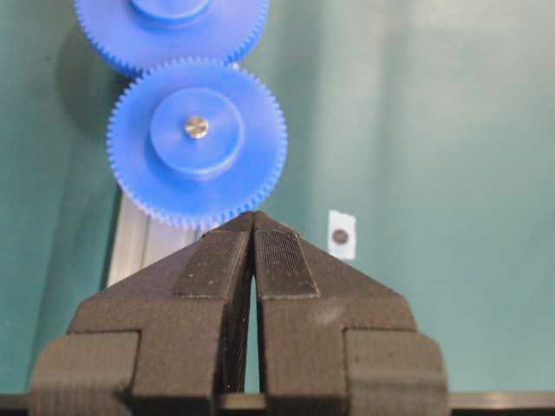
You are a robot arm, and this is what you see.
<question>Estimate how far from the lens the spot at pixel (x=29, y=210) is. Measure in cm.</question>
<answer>33.4 centimetres</answer>
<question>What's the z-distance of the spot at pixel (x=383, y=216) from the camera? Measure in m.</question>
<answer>0.348 metres</answer>
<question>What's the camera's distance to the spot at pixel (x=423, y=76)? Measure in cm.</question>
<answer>36.8 centimetres</answer>
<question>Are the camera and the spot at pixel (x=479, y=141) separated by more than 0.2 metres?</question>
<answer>Yes</answer>
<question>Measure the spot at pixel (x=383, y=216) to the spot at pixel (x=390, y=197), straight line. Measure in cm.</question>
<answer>1.3 centimetres</answer>
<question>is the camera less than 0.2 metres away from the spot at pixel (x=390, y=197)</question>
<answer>No</answer>
